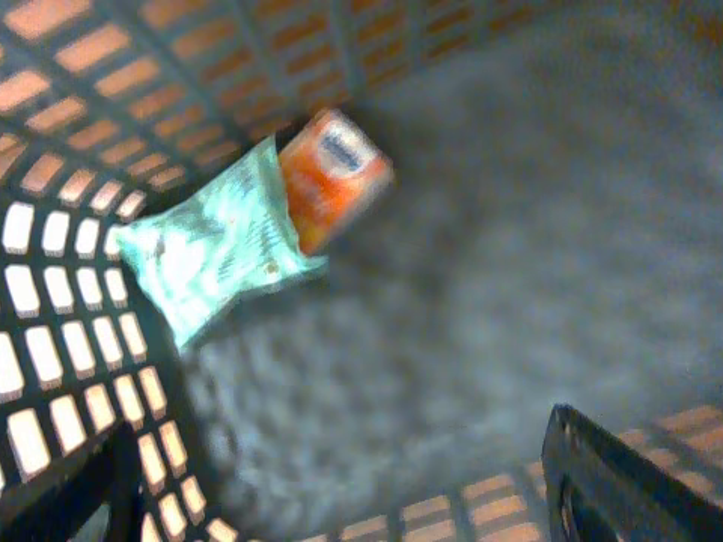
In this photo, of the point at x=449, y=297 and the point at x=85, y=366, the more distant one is the point at x=449, y=297.
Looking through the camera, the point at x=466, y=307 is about 29.3 centimetres away.
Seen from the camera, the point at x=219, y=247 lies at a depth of 26.6 centimetres.
